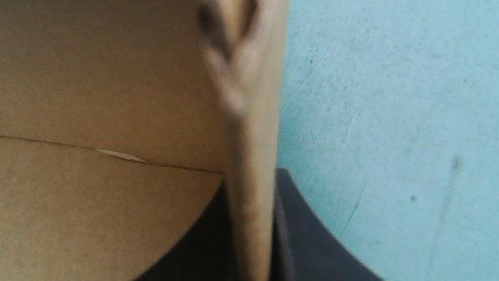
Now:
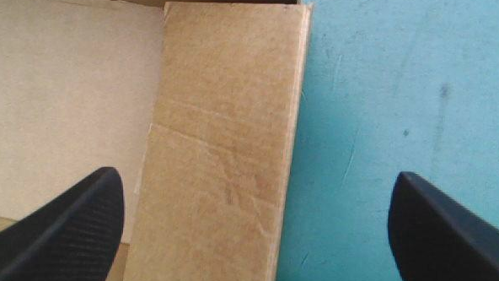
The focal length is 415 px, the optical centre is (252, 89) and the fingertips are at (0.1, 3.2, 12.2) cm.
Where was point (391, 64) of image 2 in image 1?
[406, 127]
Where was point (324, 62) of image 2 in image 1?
[341, 113]
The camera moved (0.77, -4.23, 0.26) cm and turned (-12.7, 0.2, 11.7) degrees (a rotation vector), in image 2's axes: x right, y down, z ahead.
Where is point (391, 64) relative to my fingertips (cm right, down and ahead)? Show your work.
Same point in image 1: (406, 127)
Lens distortion: small
Corrected for the turn = (406, 127) rotated by (12.7, -0.2, -11.7) degrees = (401, 3)
Parallax in y = 3 - 64 = -61 px
Pixels from centre = 3 - 89 = -86 px
Depth = (focal length * move down - pixels from centre * move ahead) / parallax = (415 * (-4.23) - (-86) * 0.26) / (-61) = (-1755.45 - (-22.36)) / (-61) = -1733.09 / (-61) = 28.4 cm
Right of the camera = (x - centre x) * depth / focal length = (391 - 252) * 28.4 / 415 = 9.5 cm
Down from the camera = (y - centre y) * depth / focal length = (64 - 89) * 28.4 / 415 = -1.7 cm
From the fingertips = (right, down, depth) - fingertips = (9.5, -1.7, 28.4) - (0.1, 3.2, 12.2) = (9.4, -4.9, 16.2) cm
Between the fingers? no
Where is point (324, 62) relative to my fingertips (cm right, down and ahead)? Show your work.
Same point in image 1: (341, 113)
Lens distortion: small
Corrected for the turn = (341, 113) rotated by (12.7, -0.2, -11.7) degrees = (335, 2)
Parallax in y = 2 - 62 = -60 px
Pixels from centre = 2 - 89 = -87 px
Depth = (focal length * move down - pixels from centre * move ahead) / parallax = (415 * (-4.23) - (-87) * 0.26) / (-60) = (-1755.45 - (-22.62)) / (-60) = -1732.83 / (-60) = 28.9 cm
Right of the camera = (x - centre x) * depth / focal length = (324 - 252) * 28.9 / 415 = 5.0 cm
Down from the camera = (y - centre y) * depth / focal length = (62 - 89) * 28.9 / 415 = -1.9 cm
From the fingertips = (right, down, depth) - fingertips = (5.0, -1.9, 28.9) - (0.1, 3.2, 12.2) = (4.9, -5.1, 16.7) cm
Between the fingers? no
